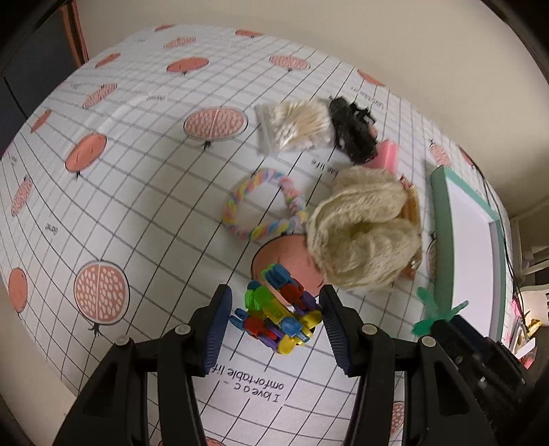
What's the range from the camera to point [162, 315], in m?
About 0.16 metres
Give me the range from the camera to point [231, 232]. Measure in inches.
About 7 inches
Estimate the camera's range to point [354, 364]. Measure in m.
About 0.06 metres
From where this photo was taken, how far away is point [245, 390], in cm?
About 15 centimetres
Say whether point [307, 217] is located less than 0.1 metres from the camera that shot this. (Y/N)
N
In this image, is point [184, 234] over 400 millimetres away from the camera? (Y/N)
N
